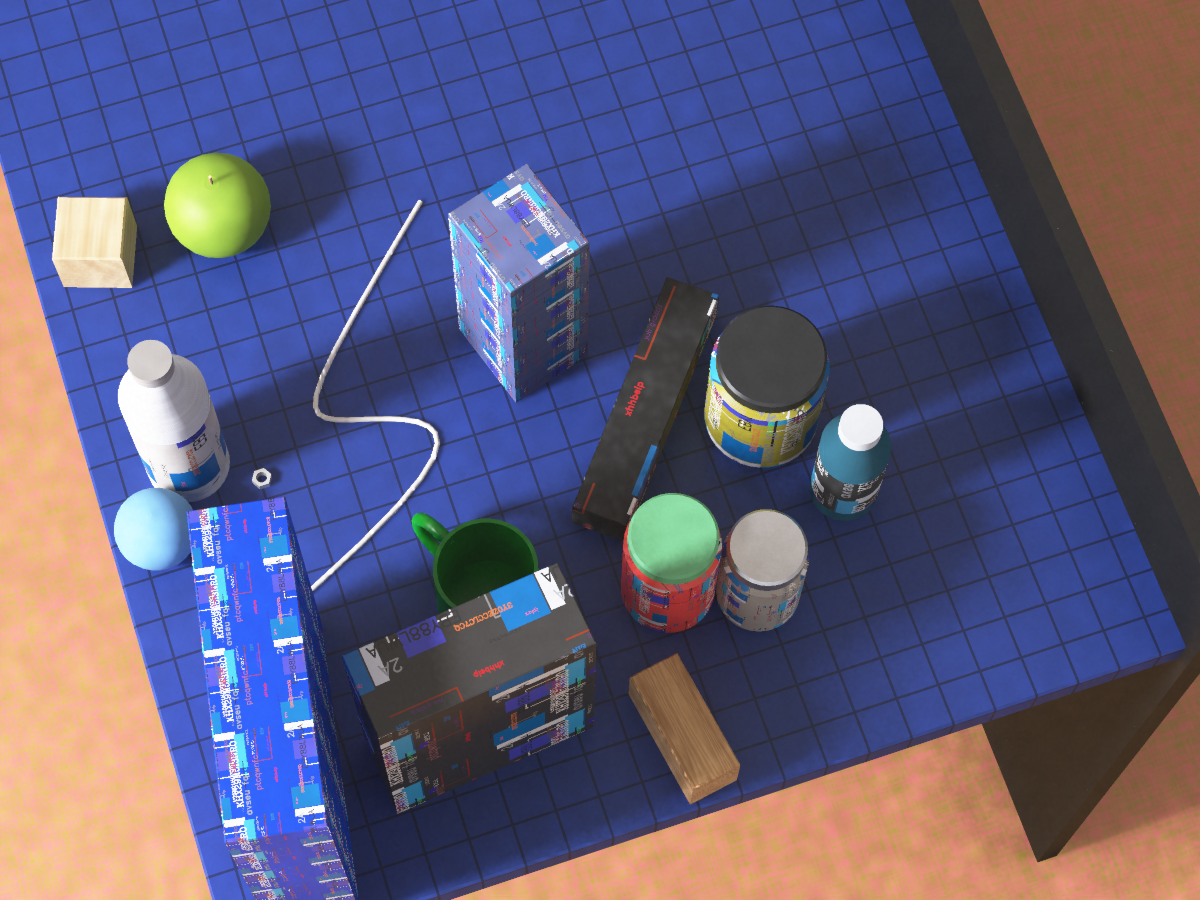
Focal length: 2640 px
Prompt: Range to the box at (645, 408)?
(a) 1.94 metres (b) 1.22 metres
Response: a

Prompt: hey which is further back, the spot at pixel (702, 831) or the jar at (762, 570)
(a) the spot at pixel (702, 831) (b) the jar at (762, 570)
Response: a

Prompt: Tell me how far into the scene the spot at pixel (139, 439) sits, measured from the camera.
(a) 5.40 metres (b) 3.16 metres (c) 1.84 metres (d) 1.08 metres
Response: c

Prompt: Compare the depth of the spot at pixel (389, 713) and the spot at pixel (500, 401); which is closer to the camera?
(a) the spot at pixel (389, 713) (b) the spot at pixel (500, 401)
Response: a

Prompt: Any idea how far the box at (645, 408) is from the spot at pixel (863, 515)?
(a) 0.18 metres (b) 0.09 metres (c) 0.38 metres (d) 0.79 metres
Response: a

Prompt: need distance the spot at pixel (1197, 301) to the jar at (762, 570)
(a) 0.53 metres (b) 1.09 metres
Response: b

